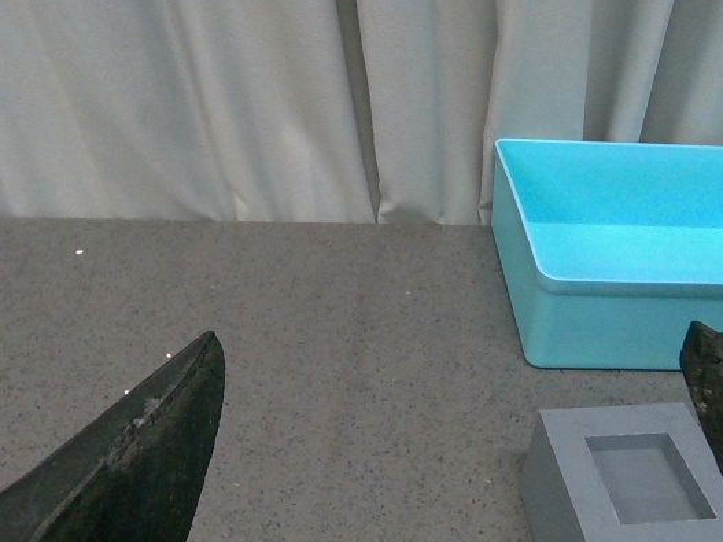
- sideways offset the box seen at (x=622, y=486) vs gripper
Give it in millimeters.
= right by 114
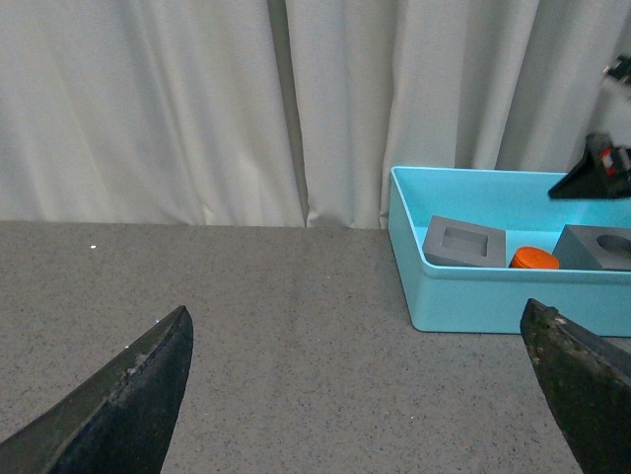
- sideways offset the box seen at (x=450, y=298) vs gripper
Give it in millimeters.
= right by 133
